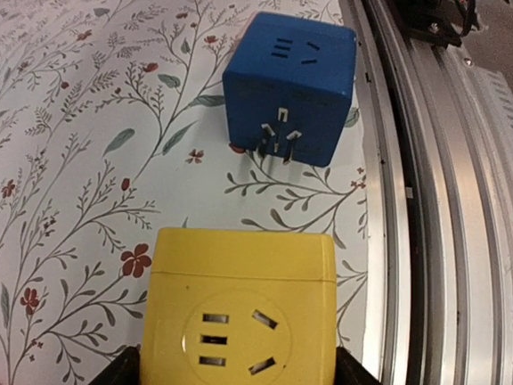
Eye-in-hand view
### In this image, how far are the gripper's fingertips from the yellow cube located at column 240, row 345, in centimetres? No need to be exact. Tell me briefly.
Around 2 centimeters, I'd say.

